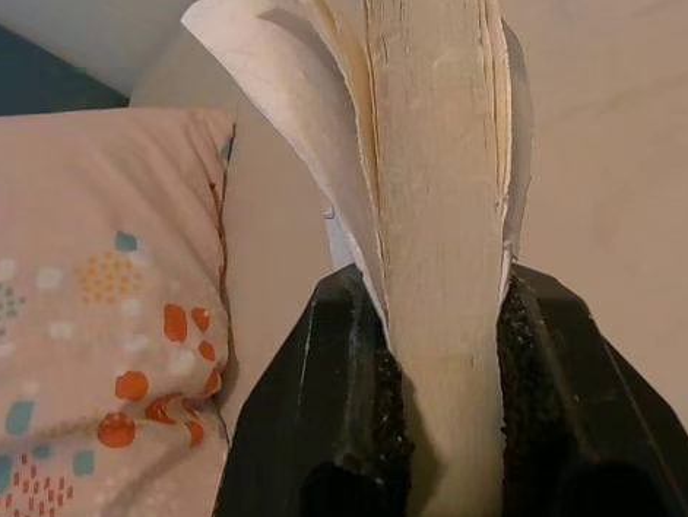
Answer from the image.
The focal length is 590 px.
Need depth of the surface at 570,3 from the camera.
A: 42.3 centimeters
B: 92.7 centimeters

A

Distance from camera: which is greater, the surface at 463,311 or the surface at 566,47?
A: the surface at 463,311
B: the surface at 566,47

B

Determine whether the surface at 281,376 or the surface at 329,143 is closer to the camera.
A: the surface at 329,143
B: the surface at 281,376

B

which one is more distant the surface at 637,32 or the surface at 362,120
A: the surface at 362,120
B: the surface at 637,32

B

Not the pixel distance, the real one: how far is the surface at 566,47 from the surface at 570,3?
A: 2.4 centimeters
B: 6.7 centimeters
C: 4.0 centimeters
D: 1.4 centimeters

C

